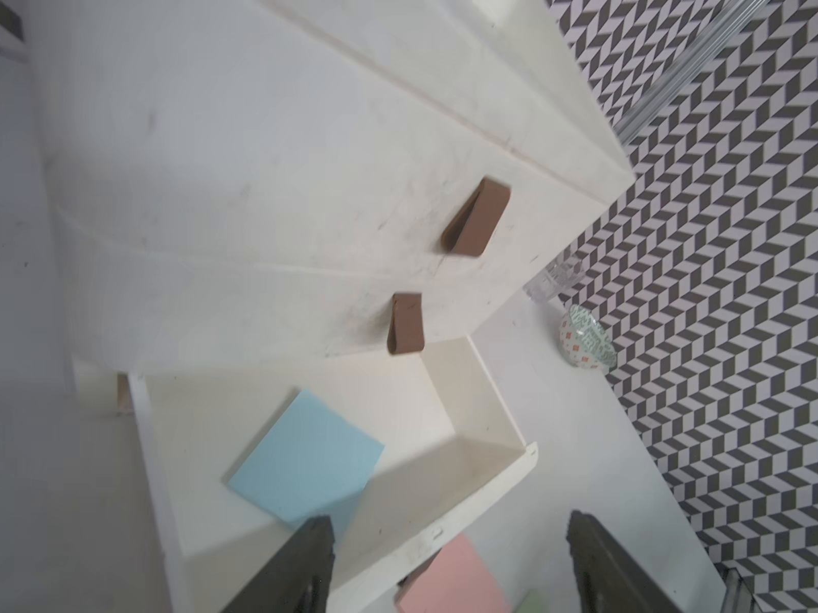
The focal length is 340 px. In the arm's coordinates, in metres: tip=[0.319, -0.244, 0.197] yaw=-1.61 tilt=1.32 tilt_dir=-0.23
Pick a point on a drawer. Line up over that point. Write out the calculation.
Drawer: pixel (407, 419)
Spot straight below the gripper: (257, 611)
Error right in the picture ~ 0.088 m
Error up in the picture ~ 0.142 m
Picture right, in the arm's axes = (cos(yaw), sin(yaw)) = (cos(-1.61), sin(-1.61)) = (-0.039, -0.999)
Picture up, in the arm's axes = (-sin(yaw), cos(yaw)) = (0.999, -0.039)
Move = error right * picture right + error up * picture up = 0.088 * (-0.039, -0.999) + 0.142 * (0.999, -0.039) = (0.138, -0.093) m
Goal = tip + move = (0.319, -0.244) + (0.138, -0.093) = (0.457, -0.337) m
Length of the move = sqrt(0.138**2 + (-0.093)**2) = 0.166 m
Already lined up (within 0.02 m)? 0.166 >= 0.02, so no
